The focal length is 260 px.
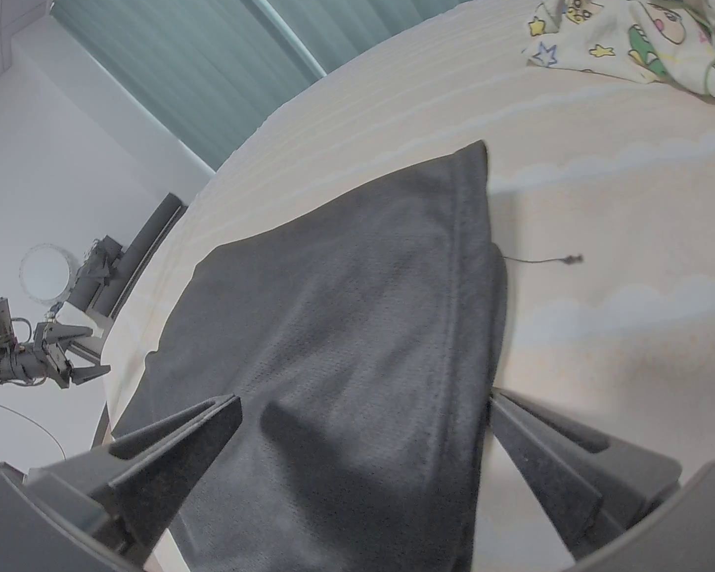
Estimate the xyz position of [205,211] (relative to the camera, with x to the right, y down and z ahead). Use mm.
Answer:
(-397, -190, 588)

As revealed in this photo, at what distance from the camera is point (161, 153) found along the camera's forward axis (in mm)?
1731

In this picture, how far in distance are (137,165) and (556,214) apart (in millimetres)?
2645

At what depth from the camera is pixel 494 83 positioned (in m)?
0.17

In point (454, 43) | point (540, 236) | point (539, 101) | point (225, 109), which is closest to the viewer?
point (540, 236)

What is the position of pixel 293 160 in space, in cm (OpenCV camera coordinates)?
(-9.9, -19.3, 36.2)

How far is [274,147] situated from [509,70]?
0.50 metres

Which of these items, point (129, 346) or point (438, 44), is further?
point (129, 346)

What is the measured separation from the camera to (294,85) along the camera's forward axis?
1324 millimetres

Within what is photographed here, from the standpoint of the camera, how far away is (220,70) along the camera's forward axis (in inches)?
49.54

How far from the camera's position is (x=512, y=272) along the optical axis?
0.10m

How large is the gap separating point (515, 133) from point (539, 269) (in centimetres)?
10.3

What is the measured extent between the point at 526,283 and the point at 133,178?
2711mm

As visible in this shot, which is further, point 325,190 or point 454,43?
point 454,43

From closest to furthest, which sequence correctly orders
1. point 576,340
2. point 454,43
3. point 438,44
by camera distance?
point 576,340 < point 454,43 < point 438,44

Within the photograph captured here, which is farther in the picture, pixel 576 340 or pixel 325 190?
pixel 325 190

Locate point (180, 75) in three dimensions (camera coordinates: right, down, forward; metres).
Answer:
(-1.322, -1.549, 1.289)

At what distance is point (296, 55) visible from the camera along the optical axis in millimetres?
1140

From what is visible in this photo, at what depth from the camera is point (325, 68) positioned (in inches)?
46.95

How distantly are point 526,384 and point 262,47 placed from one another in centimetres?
189.3

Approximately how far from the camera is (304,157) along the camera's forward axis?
1.099ft

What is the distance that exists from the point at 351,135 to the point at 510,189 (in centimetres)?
23.0

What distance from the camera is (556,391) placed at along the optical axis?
6.8cm
